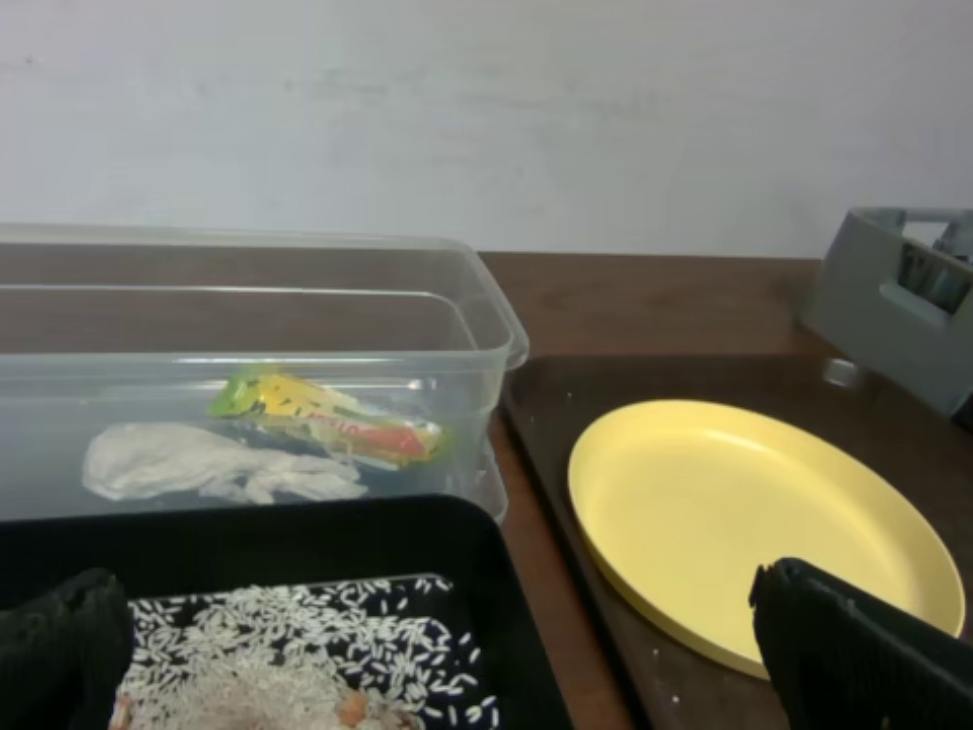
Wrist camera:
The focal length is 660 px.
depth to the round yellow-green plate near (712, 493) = 360 mm
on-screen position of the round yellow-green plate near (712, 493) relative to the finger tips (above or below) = above
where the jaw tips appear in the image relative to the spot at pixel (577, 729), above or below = above
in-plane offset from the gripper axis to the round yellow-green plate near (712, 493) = 152 mm to the right, 149 mm down
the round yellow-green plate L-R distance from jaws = 152 mm to the right
